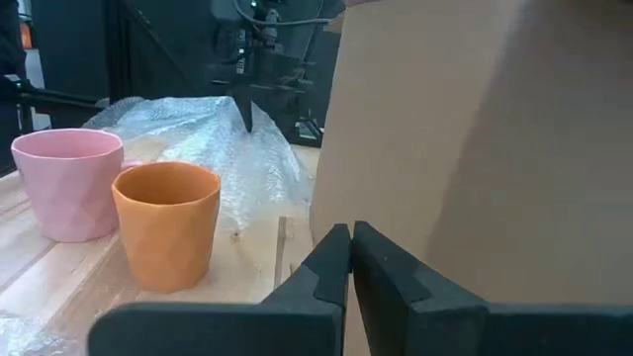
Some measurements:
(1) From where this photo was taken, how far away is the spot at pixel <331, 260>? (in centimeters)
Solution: 7.6 cm
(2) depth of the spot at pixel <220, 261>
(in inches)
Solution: 13.3 in
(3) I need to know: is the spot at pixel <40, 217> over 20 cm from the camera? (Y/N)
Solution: Y
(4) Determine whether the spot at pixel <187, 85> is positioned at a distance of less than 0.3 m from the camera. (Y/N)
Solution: N
